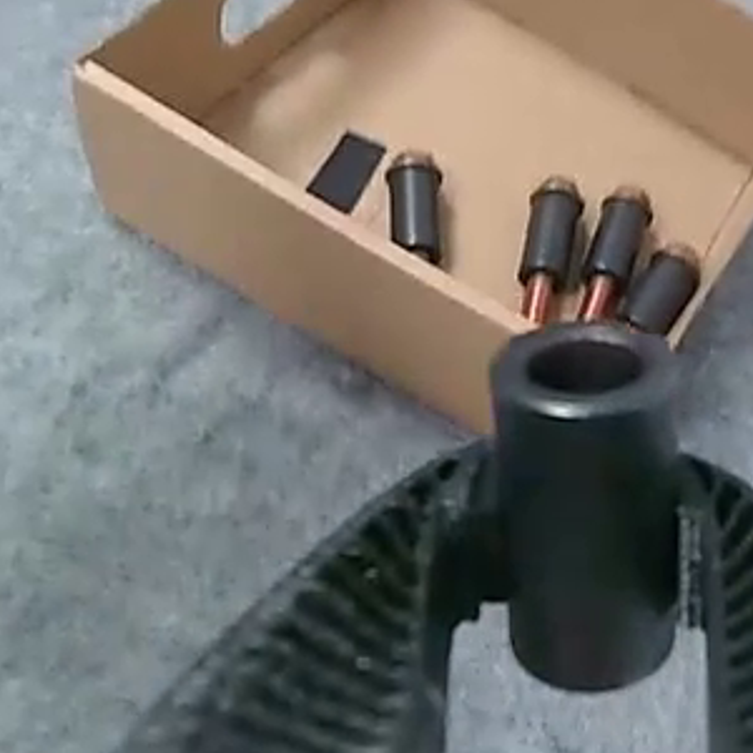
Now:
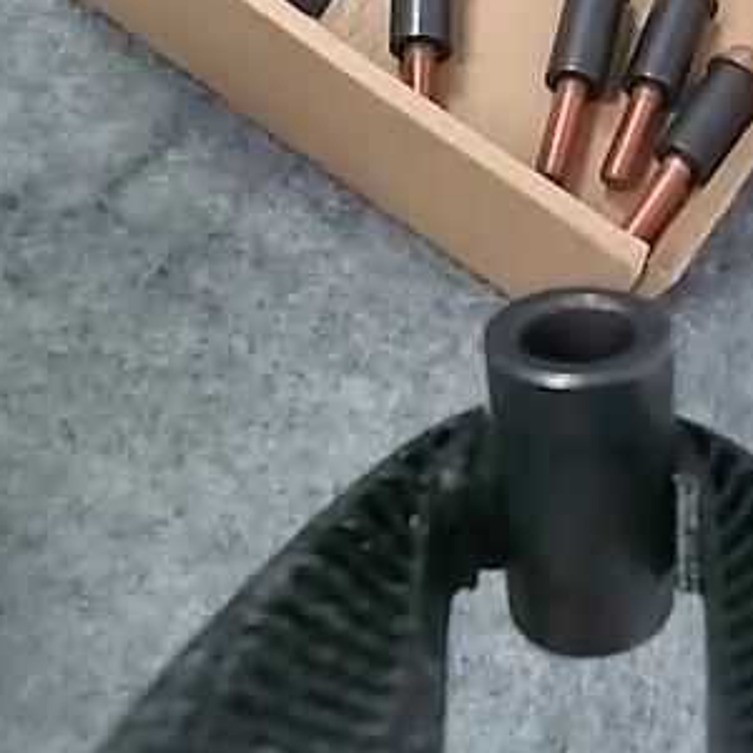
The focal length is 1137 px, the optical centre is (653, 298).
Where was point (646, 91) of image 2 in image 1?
[601, 280]
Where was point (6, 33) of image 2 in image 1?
[77, 260]
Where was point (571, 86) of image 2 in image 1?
[540, 279]
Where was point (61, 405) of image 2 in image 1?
[119, 551]
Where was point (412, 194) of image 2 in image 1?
[418, 355]
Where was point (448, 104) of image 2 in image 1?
[440, 297]
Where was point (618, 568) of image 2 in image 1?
moved
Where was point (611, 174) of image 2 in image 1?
hidden
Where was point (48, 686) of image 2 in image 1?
out of view
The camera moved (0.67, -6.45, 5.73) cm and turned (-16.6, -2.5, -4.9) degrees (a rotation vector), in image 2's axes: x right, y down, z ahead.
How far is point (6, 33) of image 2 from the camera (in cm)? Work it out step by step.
In image 1: (77, 260)
Lens distortion: small
Corrected for the turn = (77, 260) rotated by (16.6, 2.5, 4.9) degrees = (126, -128)
Parallax in y = -128 - 33 = -161 px
Pixels from centre = -128 - 298 = -426 px
Depth = (focal length * move down - pixels from centre * move ahead) / parallax = (1137 * (-6.45) - (-426) * 5.73) / (-161) = (-7333.65 - (-2440.98)) / (-161) = -4892.67 / (-161) = 30.4 cm
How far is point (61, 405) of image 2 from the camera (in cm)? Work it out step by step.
In image 1: (119, 551)
Lens distortion: small
Corrected for the turn = (119, 551) rotated by (16.6, 2.5, 4.9) degrees = (181, 173)
Parallax in y = 173 - 405 = -232 px
Pixels from centre = 173 - 298 = -125 px
Depth = (focal length * move down - pixels from centre * move ahead) / parallax = (1137 * (-6.45) - (-125) * 5.73) / (-232) = (-7333.65 - (-716.25)) / (-232) = -6617.4 / (-232) = 28.5 cm
